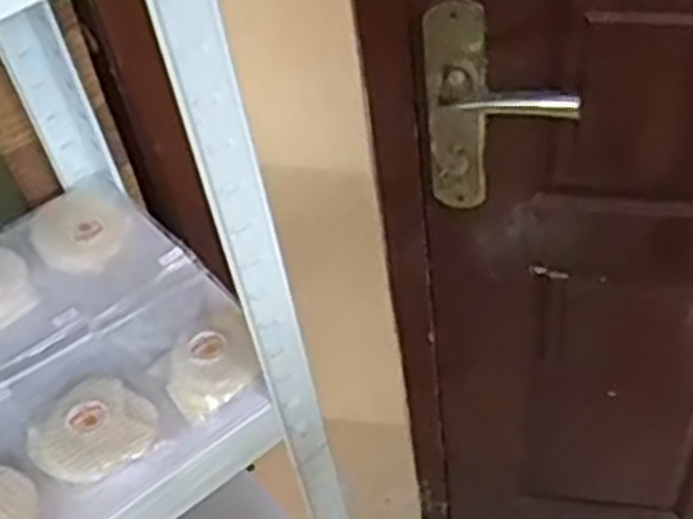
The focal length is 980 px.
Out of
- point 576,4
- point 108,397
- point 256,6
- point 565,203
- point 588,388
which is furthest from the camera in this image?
point 588,388

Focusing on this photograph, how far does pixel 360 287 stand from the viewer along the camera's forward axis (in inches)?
46.52

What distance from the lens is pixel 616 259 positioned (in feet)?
3.636

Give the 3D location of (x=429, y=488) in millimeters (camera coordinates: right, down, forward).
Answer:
(134, 371, 1552)

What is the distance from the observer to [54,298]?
0.785 m

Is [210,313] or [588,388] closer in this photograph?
[210,313]

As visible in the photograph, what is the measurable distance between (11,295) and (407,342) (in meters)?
0.586

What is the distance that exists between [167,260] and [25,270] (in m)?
0.115

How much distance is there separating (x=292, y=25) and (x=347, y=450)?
0.702 m

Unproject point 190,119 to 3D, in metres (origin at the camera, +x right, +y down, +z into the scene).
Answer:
(-0.079, -0.071, 0.517)

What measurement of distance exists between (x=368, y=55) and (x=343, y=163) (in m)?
0.135

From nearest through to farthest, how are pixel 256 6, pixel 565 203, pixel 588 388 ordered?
pixel 256 6, pixel 565 203, pixel 588 388

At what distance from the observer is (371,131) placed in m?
0.989

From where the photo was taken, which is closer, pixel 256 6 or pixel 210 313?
pixel 210 313

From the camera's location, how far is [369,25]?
2.955 feet

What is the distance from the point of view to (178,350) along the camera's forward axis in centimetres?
71.8

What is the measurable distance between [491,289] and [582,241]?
13.3cm

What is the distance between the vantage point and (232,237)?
0.581 metres

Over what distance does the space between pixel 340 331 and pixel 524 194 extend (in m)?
0.329

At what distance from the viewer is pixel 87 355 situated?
739mm

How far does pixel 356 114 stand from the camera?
978 millimetres

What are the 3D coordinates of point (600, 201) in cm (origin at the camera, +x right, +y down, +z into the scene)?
(27.2, -6.2, 103.9)

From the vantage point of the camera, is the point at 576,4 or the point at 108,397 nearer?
the point at 108,397
